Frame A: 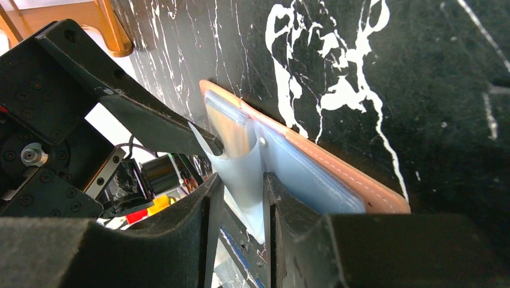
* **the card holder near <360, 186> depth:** 0.089 metres
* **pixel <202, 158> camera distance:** 0.319 metres
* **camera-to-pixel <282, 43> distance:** 0.100 metres
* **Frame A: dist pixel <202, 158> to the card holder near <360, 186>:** 0.251 metres
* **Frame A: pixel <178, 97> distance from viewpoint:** 0.296 metres
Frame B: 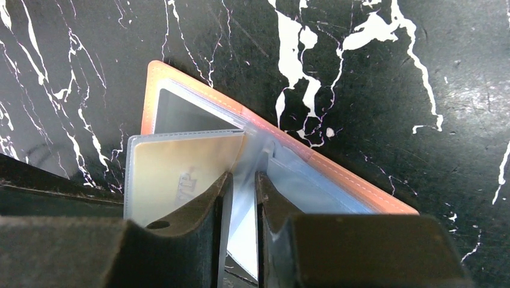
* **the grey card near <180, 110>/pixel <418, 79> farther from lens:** The grey card near <180, 110>
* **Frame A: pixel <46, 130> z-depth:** 0.151 metres
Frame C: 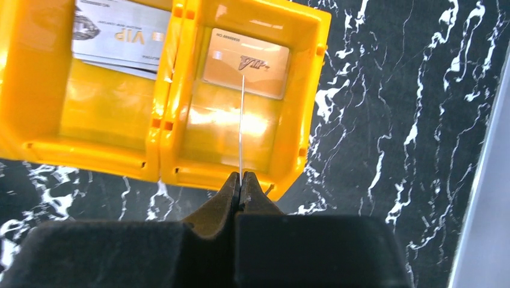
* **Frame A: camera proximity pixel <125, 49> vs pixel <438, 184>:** Pixel <438, 184>
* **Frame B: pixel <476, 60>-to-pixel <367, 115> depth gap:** 0.024 metres
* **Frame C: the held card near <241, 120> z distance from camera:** 0.284 metres
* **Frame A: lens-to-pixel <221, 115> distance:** 0.167 metres
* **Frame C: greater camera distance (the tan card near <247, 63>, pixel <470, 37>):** Pixel <470, 37>
